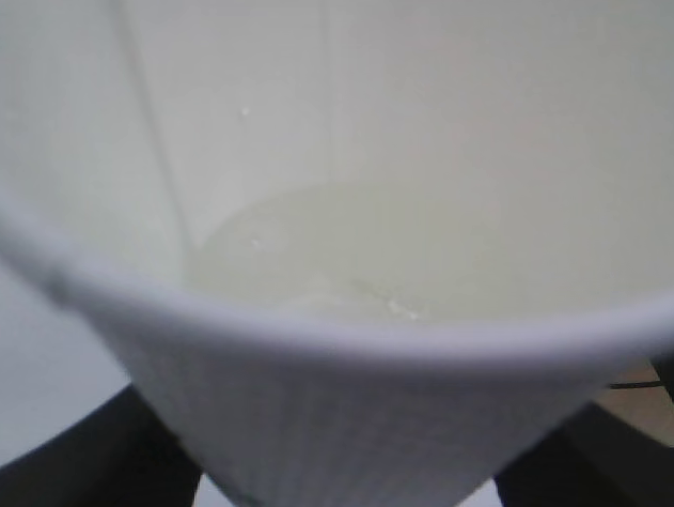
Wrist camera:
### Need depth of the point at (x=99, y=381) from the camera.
Estimated at 324 millimeters.

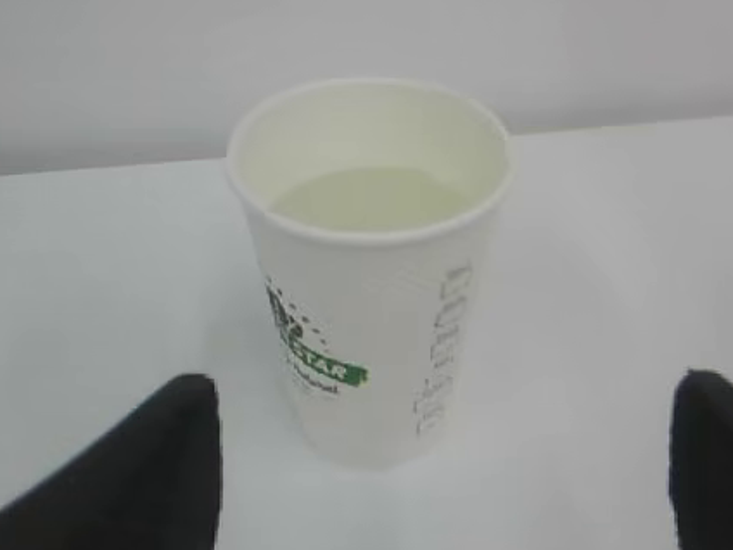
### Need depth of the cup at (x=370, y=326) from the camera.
Estimated at 249 millimeters.

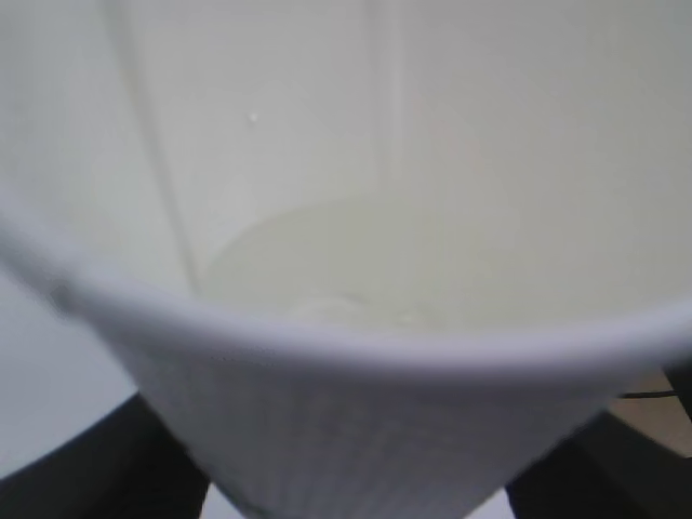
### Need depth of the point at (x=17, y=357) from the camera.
Estimated at 336 millimeters.

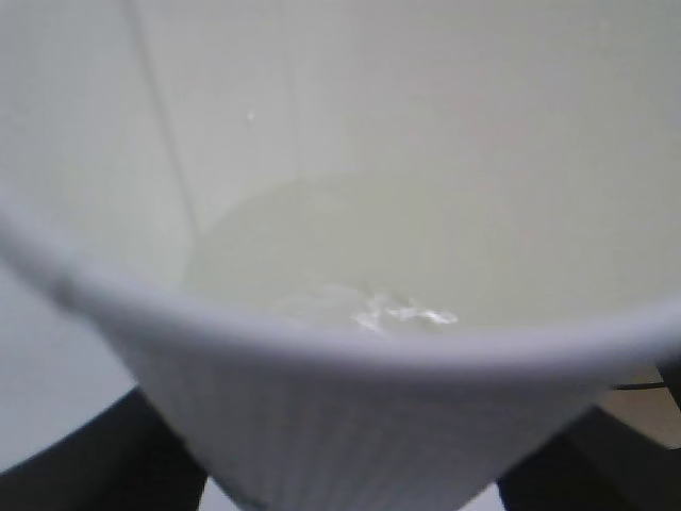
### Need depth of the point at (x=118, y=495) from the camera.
Estimated at 68 millimeters.

